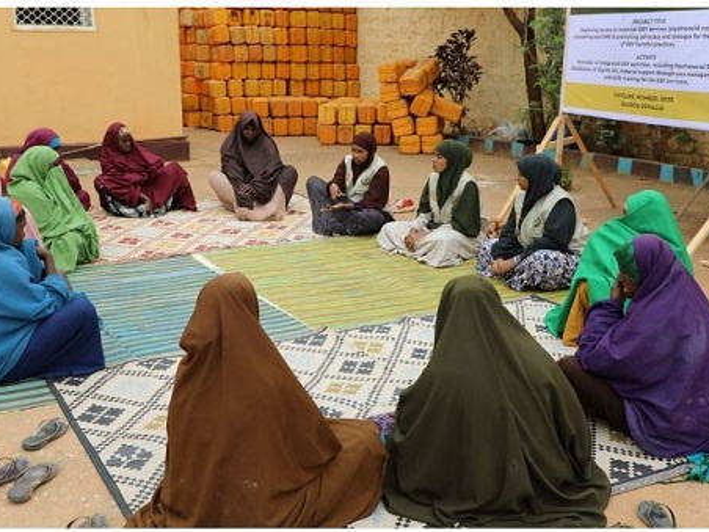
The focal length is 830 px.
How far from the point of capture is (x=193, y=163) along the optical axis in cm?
1077

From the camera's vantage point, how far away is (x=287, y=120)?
14073 millimetres

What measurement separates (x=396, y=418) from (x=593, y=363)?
2.81ft

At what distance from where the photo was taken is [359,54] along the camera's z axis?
15083mm

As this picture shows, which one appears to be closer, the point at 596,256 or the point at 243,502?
the point at 243,502

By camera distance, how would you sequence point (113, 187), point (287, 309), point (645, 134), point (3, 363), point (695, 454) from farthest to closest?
1. point (645, 134)
2. point (113, 187)
3. point (287, 309)
4. point (3, 363)
5. point (695, 454)

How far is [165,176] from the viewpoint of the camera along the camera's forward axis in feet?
24.6

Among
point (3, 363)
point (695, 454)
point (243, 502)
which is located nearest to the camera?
point (243, 502)

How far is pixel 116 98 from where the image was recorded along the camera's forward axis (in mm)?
10401

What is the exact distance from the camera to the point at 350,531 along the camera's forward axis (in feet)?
8.21

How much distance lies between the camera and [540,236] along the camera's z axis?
5123 millimetres

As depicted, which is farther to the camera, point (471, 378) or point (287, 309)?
point (287, 309)

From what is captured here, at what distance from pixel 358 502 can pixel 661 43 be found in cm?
448

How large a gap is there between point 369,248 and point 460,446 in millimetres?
3786

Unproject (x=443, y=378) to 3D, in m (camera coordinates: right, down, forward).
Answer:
(0.27, 0.34, 2.50)

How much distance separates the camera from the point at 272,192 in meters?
7.35

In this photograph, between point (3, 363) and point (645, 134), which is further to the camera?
point (645, 134)

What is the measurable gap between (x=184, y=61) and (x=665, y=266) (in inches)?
533

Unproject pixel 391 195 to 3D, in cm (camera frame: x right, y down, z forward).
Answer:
(38, -72, 849)

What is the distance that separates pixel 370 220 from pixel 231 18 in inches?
343

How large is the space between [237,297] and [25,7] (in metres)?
8.91

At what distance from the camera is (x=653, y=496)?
2811 millimetres

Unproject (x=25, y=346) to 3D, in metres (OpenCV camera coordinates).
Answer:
(-1.44, 0.35, 3.60)
